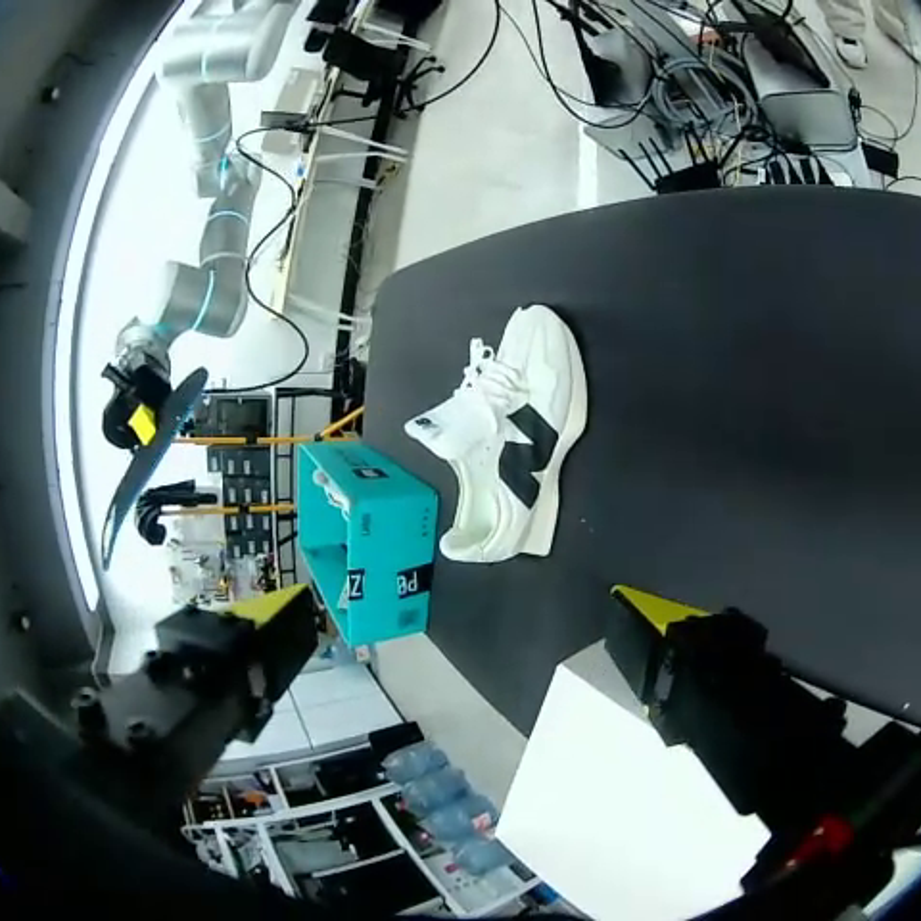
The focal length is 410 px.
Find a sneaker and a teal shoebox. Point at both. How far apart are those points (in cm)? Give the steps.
Sneaker: pixel (509, 426), depth ≈ 40.1 cm
Teal shoebox: pixel (367, 551), depth ≈ 61.4 cm
Offset across the image ≈ 26.6 cm
Depth offset = 61.4 − 40.1 = 21.3 cm
Distance = √(offset across the image² + depth offset²) = √(26.6² + 21.3²) = 34.1 cm
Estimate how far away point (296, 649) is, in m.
0.088
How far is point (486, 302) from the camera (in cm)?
55.0
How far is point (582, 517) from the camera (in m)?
0.419
